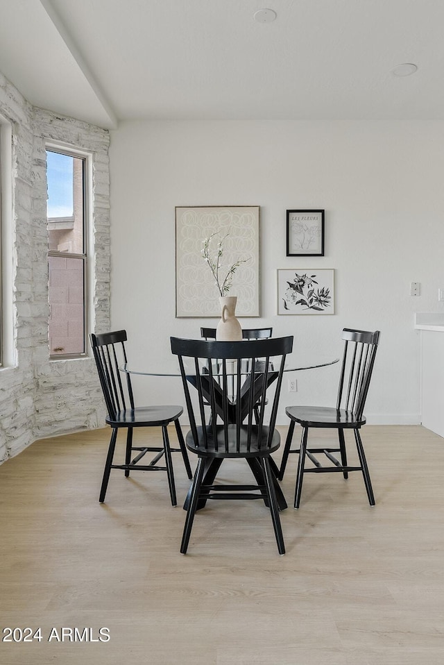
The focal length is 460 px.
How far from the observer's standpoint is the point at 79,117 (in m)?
3.79

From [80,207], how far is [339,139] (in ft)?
7.64

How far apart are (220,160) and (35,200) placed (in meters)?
1.59

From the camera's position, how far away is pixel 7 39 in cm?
266

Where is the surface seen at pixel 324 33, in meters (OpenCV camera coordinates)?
(0.62, -1.80, 2.78)

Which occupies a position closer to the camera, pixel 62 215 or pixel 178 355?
pixel 178 355

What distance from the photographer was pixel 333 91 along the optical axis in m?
3.56

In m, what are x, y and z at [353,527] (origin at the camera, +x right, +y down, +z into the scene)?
(0.62, 0.91, 2.17)

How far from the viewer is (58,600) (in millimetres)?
1626

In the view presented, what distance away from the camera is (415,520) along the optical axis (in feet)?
7.32

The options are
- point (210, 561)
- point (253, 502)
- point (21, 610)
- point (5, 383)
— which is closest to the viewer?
point (21, 610)

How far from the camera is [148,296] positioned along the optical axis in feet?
13.5

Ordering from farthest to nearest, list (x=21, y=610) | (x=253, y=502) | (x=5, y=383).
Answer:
(x=5, y=383), (x=253, y=502), (x=21, y=610)

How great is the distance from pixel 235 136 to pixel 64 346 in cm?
234

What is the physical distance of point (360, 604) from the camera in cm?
159

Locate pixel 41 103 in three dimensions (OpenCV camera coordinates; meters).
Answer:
(-1.38, -1.74, 3.52)

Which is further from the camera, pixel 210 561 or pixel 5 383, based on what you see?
pixel 5 383

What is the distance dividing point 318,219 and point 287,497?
8.14 ft

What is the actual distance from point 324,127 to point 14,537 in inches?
151

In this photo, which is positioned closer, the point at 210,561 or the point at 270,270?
the point at 210,561

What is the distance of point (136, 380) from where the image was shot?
4.12 m

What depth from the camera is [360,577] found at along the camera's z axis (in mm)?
1755

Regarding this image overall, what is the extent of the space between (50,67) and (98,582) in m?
3.00
